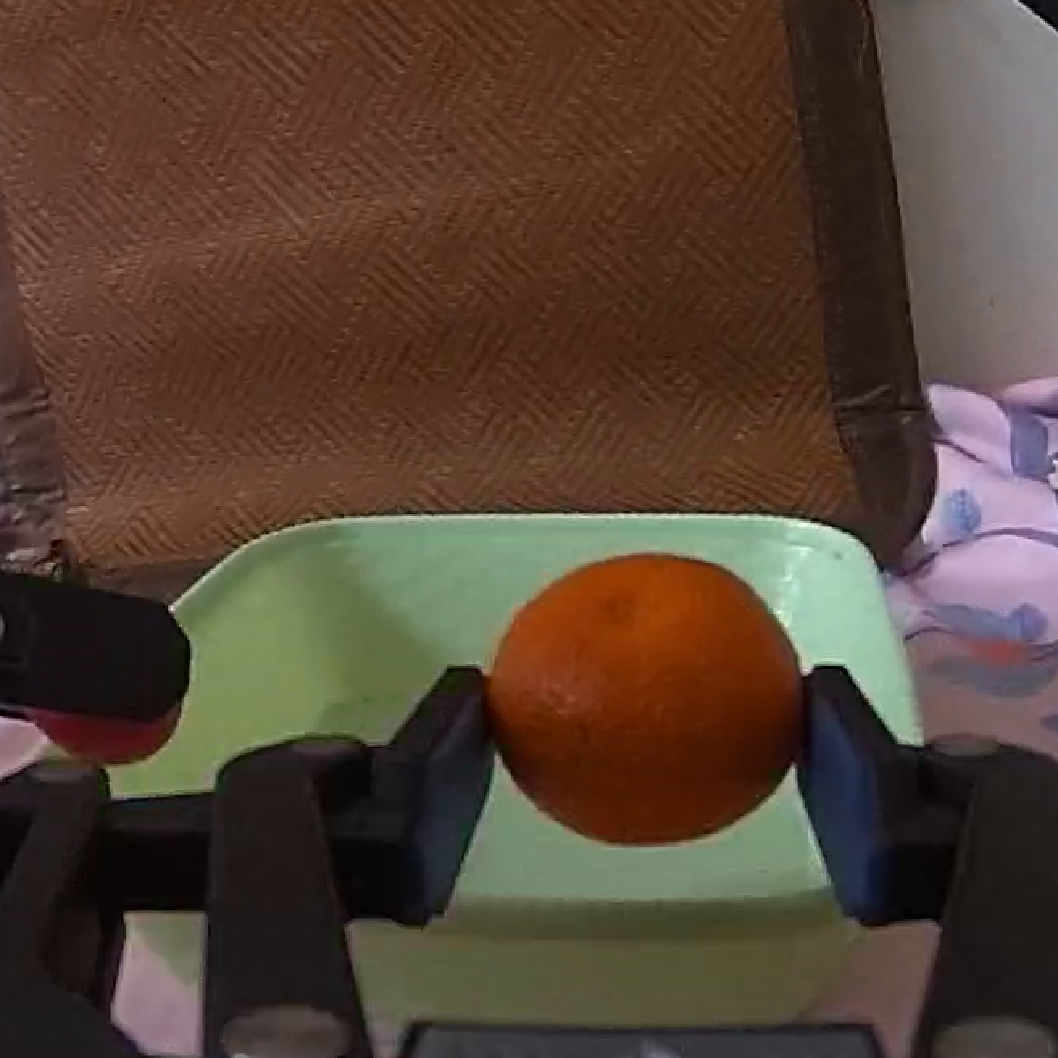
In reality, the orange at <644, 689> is 35 mm wide.
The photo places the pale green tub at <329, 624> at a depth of 328 mm.
